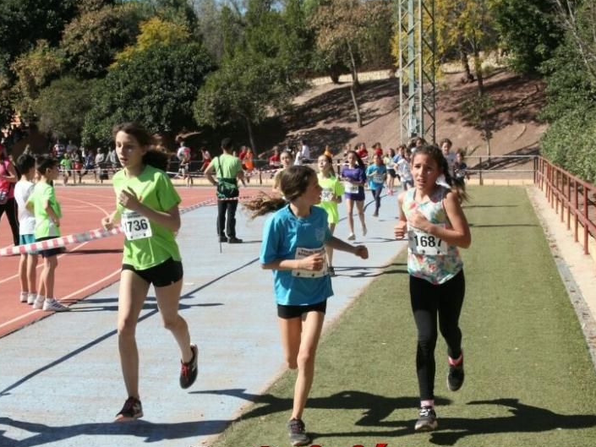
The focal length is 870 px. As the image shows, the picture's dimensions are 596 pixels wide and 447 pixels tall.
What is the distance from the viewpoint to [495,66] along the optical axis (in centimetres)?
5423

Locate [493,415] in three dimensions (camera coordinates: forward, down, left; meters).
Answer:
(5.95, 1.31, -1.33)

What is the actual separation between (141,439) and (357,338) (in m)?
3.12

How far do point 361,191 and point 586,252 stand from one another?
4055 millimetres

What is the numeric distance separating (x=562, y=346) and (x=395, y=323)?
175 centimetres

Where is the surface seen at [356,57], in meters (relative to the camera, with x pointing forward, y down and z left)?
(56.90, -10.86, -3.79)

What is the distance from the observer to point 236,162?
53.2 ft

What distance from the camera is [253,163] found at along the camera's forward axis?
135ft

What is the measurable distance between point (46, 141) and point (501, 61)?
2996 centimetres

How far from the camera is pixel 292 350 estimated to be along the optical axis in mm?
5705

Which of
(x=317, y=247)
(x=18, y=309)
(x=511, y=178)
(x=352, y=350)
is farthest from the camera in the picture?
(x=511, y=178)

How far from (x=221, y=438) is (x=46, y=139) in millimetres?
55213

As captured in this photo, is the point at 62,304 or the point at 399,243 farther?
the point at 399,243

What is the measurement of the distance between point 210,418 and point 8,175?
1017cm

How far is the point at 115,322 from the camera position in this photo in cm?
946

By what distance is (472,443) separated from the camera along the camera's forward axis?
5430 mm

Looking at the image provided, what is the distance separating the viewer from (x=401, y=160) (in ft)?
72.2

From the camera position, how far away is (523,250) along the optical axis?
574 inches

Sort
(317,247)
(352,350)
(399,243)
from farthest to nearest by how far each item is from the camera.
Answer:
1. (399,243)
2. (352,350)
3. (317,247)

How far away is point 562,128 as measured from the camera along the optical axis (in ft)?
91.7

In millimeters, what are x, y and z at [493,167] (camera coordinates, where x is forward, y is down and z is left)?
(41154, -2616, -9160)

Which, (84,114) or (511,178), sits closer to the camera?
(511,178)
